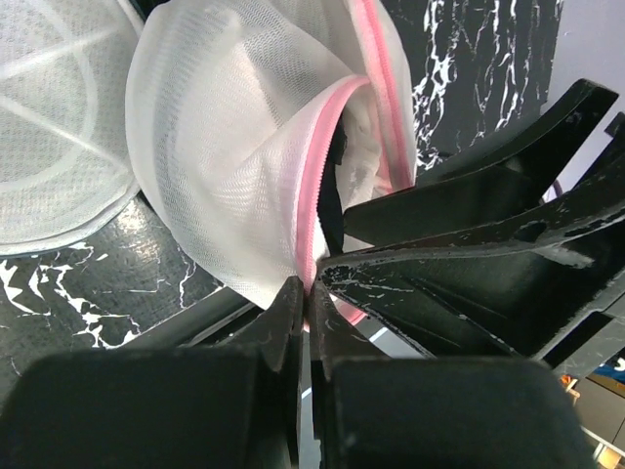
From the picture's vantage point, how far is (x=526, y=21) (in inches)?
16.69

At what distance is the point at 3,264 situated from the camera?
193 millimetres

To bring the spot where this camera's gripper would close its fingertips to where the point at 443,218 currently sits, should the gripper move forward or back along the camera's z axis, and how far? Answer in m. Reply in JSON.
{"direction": "forward", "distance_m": 0.028}

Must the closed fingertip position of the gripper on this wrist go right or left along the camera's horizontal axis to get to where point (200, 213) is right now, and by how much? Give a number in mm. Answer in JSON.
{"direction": "left", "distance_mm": 44}

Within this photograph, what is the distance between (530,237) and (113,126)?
0.646 ft

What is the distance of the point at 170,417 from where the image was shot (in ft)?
0.101

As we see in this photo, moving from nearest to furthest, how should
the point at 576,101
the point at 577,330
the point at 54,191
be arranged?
1. the point at 577,330
2. the point at 576,101
3. the point at 54,191

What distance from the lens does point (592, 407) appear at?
3490 mm

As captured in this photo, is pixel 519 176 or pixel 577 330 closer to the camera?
pixel 577 330

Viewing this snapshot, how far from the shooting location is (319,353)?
0.077m

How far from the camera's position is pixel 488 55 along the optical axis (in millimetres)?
398

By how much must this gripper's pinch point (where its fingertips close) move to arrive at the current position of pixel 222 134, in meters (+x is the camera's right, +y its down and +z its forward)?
(-0.034, -0.060, 0.001)

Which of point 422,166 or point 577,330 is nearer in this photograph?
point 577,330

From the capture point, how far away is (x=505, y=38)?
407 millimetres

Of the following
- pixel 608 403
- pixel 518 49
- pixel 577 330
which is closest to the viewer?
pixel 577 330

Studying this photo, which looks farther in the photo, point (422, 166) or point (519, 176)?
point (422, 166)

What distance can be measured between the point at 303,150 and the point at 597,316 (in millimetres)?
108

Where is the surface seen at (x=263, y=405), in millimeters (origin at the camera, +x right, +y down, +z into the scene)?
(-6, 19, 43)

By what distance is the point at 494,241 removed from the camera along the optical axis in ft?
0.387

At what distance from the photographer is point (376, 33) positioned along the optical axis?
152 mm

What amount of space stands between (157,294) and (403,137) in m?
0.186

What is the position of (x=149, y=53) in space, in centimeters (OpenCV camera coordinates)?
(-6.9, -7.8, 15.9)

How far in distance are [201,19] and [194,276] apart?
0.546 ft

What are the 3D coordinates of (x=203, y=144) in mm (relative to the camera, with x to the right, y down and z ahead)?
(-43, -37, 149)

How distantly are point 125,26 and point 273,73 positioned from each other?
0.088m

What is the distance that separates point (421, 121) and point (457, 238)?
0.269m

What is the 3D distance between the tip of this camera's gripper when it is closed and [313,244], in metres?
0.025
